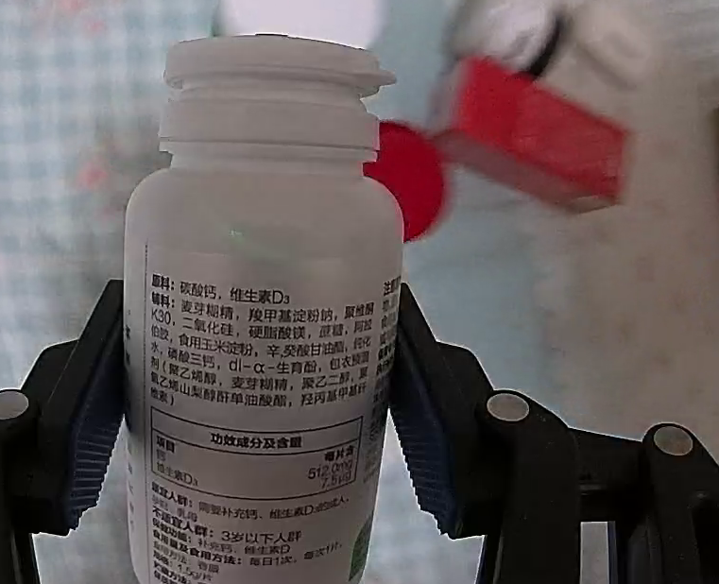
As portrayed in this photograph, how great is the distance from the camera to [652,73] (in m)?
0.310

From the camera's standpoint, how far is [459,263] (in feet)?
0.886

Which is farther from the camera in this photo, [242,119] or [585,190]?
[585,190]

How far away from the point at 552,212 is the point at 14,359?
259 mm

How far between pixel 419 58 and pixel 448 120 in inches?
1.75

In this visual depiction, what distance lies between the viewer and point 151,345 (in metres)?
0.089

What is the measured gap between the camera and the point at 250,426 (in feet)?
0.285

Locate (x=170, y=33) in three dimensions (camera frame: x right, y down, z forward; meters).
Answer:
(-0.084, -0.114, 0.232)

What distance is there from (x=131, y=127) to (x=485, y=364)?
0.193 m

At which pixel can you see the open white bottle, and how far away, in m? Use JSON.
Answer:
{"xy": [265, 364], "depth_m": 0.085}

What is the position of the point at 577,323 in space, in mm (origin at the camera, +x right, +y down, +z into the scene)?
(113, 21, 288)

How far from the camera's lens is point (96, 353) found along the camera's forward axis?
89mm

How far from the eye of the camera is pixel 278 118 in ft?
0.272

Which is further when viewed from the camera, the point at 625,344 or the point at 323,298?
the point at 625,344

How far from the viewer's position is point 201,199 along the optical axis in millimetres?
81

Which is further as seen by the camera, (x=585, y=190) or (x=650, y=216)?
(x=650, y=216)

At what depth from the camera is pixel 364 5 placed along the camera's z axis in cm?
21.2

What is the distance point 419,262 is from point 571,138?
92 millimetres
